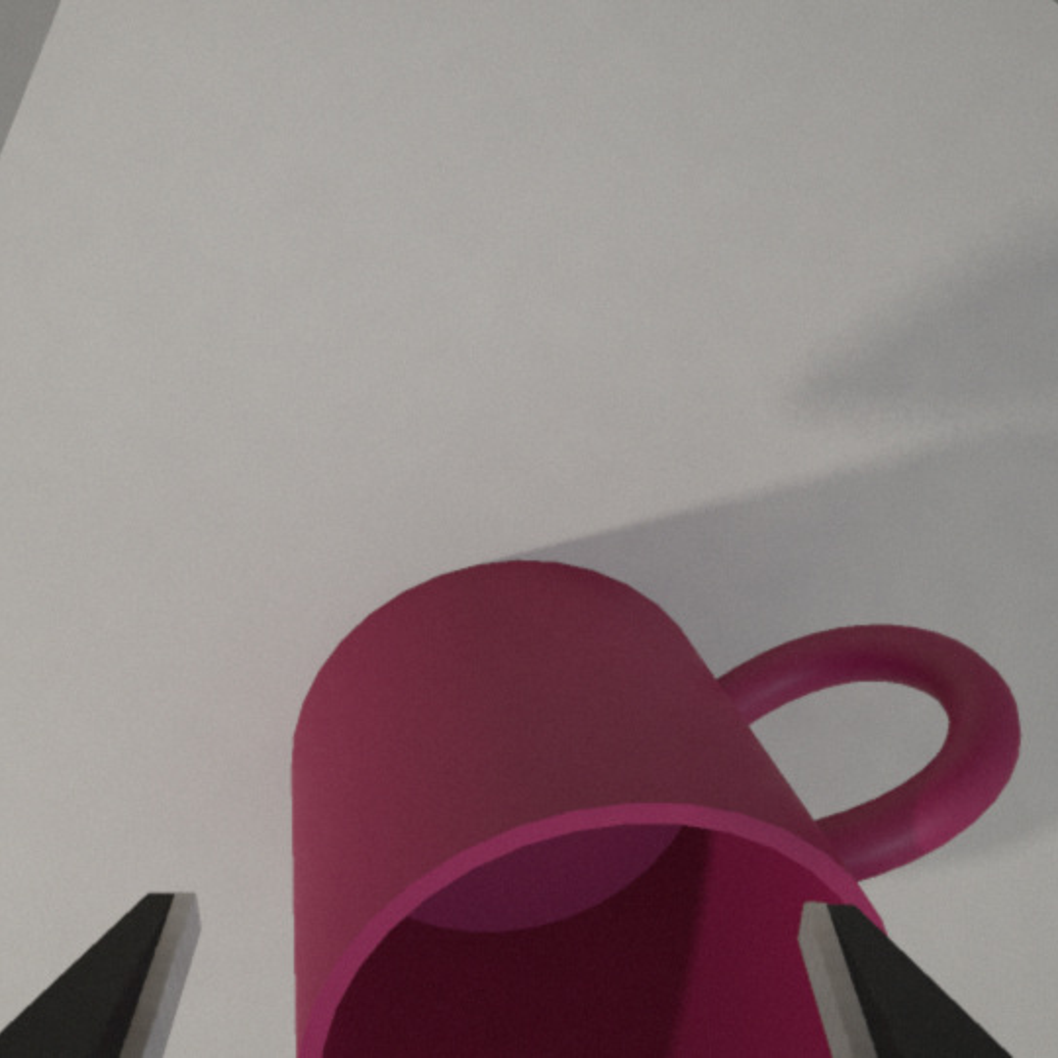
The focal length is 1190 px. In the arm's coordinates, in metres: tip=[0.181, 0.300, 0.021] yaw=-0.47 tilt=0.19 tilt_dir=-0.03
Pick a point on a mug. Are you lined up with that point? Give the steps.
Mug: pixel (578, 739)
Where the gripper would land: (405, 550)
Error right in the image ≈ 0.017 m
Error up in the image ≈ -0.003 m
Image right, in the arm's axes = (cos(yaw), sin(yaw)) = (cos(-0.47), sin(-0.47)) = (0.892, -0.453)
Image up, in the arm's axes = (-sin(yaw), cos(yaw)) = (0.453, 0.892)
Move = error right · image right + error up · image up = 0.017 · (0.892, -0.453) + (-0.003) · (0.453, 0.892) = (0.014, -0.010) m
New position = tip + move = (0.181, 0.300) + (0.014, -0.010) = (0.195, 0.290) m
Distance to move = √(0.014² + (-0.010)²) = 0.017 m
Lined up (within 0.02 m)? 0.017 < 0.02, so yes
